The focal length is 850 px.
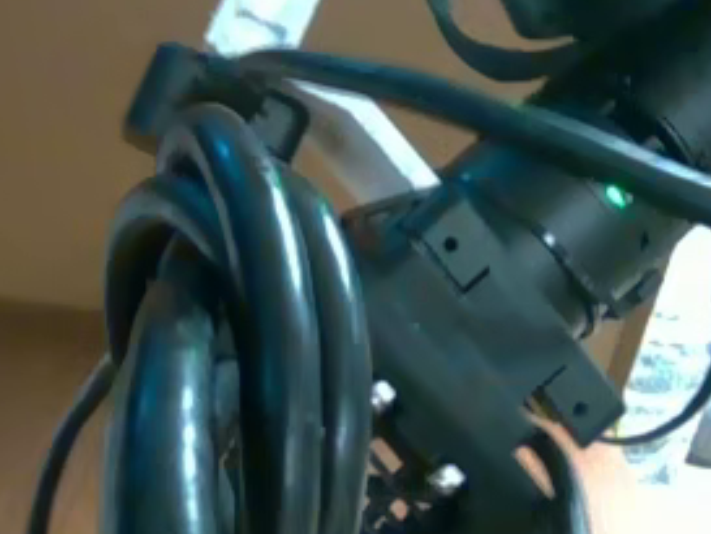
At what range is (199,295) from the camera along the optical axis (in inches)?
3.16

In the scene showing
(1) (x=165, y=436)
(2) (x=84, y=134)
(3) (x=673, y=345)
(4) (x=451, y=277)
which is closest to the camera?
(1) (x=165, y=436)

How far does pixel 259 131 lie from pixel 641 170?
0.289 ft

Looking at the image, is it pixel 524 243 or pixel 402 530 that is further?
pixel 524 243

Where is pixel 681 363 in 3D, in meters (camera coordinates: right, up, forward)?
(0.791, -0.239, 2.133)

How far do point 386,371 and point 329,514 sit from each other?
0.083 m

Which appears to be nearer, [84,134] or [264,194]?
[264,194]

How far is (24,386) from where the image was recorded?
76.2cm

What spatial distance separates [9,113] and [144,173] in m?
0.153

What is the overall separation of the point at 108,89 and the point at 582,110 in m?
0.713

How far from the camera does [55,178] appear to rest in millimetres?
883

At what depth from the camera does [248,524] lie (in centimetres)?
7.3

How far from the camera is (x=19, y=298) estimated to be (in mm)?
929

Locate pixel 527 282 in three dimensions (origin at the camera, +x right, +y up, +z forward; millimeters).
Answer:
(36, -4, 185)

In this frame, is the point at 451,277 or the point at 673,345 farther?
the point at 673,345

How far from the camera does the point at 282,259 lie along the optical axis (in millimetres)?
78

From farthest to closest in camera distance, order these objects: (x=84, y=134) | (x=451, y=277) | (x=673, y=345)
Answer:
(x=673, y=345) > (x=84, y=134) > (x=451, y=277)

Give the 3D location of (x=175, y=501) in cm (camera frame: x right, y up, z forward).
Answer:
(-1.4, -1.8, 6.4)

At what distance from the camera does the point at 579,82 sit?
0.224 metres

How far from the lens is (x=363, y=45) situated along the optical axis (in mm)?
826

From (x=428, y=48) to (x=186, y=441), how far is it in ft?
2.603

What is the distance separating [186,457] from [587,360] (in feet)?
0.450

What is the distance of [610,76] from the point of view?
0.725 feet
